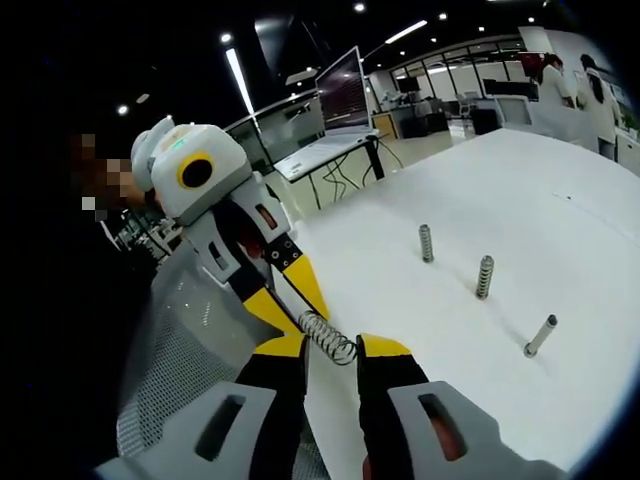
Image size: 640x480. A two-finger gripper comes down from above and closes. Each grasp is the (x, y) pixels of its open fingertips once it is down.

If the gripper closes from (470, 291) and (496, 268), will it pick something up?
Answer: Yes

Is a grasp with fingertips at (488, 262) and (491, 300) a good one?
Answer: Yes

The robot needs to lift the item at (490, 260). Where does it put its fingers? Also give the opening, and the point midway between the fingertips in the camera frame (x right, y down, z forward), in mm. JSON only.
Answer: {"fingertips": [[476, 265], [492, 296]], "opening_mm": 48, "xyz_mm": [169, 39, 181]}

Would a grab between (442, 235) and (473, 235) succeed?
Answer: No

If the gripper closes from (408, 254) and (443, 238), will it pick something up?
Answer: Yes

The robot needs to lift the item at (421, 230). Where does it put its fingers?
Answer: [[411, 240], [443, 252]]

